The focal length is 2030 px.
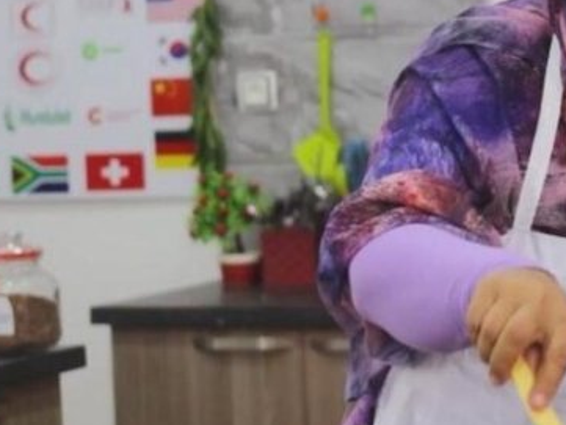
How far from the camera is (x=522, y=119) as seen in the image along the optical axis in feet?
6.60

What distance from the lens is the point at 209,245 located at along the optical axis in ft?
15.3

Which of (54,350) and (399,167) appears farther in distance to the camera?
(54,350)

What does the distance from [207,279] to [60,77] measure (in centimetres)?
60

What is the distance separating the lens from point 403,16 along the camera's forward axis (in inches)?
176

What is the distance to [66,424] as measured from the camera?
191 inches

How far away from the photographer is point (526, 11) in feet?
6.79

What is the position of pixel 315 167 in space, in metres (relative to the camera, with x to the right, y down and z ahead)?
(0.07, -0.10, 4.53)

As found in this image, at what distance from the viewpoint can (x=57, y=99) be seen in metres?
4.82

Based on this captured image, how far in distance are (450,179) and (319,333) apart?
83.0 inches

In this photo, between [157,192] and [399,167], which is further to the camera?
[157,192]

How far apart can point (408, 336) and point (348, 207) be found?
0.15 metres

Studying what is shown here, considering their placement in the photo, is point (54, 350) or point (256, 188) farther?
point (256, 188)

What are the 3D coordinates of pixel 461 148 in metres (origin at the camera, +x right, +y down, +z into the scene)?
(0.18, -0.06, 1.99)

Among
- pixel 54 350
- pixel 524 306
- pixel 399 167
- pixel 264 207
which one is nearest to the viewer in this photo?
pixel 524 306

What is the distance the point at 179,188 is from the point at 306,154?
13.1 inches

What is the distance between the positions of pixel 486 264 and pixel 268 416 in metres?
2.42

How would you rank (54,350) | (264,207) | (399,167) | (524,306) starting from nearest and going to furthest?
(524,306)
(399,167)
(54,350)
(264,207)

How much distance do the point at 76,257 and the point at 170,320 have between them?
2.34 ft

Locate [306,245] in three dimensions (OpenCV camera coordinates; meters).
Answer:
(0.05, 0.07, 4.41)

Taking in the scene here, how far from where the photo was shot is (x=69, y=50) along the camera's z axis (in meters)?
4.80

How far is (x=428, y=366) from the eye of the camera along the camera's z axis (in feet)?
6.59

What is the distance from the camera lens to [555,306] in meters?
1.62
